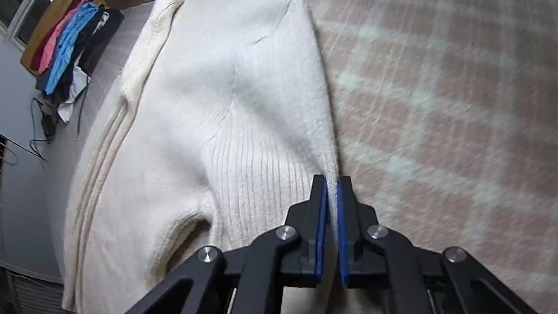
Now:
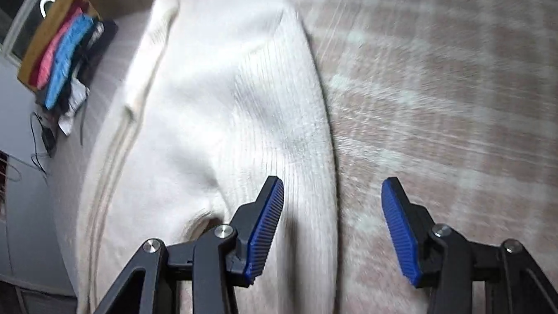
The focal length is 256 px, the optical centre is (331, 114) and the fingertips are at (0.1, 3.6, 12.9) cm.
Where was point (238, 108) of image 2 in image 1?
[236, 101]
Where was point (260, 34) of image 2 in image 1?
[265, 25]
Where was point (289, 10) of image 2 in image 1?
[297, 1]
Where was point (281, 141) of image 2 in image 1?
[282, 140]
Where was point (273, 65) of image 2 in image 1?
[276, 56]
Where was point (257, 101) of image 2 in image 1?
[256, 94]
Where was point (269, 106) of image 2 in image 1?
[269, 100]
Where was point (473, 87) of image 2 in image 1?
[493, 92]
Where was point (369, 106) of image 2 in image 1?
[379, 107]
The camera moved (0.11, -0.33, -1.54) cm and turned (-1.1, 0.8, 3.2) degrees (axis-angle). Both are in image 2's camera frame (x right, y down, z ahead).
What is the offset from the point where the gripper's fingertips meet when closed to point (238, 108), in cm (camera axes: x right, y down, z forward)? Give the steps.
Match in image 1: (236, 101)
Lens distortion: small
Without the rotation = (236, 101) rotated by (1.1, -0.8, -3.2) degrees = (231, 101)
Shift in x = 231 - 238 = -7 px, too small to triangulate
Depth by eye ~ 18.1 cm
Right of the camera ~ -6.9 cm
Down from the camera ~ -0.5 cm
From the fingertips = (right, down, depth) - fingertips = (-6.9, -0.5, 18.1) - (0.1, 3.6, 12.9) = (-7.0, -4.1, 5.2) cm
Between the fingers? no
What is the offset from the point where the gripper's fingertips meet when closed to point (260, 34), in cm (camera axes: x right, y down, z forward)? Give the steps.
Match in image 1: (265, 25)
Lens distortion: small
Without the rotation = (265, 25) rotated by (1.1, -0.8, -3.2) degrees = (256, 23)
Shift in y = 23 - 34 = -11 px
Pixels from centre = 23 - 114 = -91 px
Depth = (focal length * move down - pixels from centre * move ahead) / shift = (256 * (-0.33) - (-91) * (-1.54)) / (-11) = (-84.48 - 140.14) / (-11) = -224.62 / (-11) = 20.4 cm
Right of the camera ~ -6.0 cm
Down from the camera ~ -6.8 cm
From the fingertips = (right, down, depth) - fingertips = (-6.0, -6.8, 20.4) - (0.1, 3.6, 12.9) = (-6.1, -10.4, 7.5) cm
Between the fingers? no
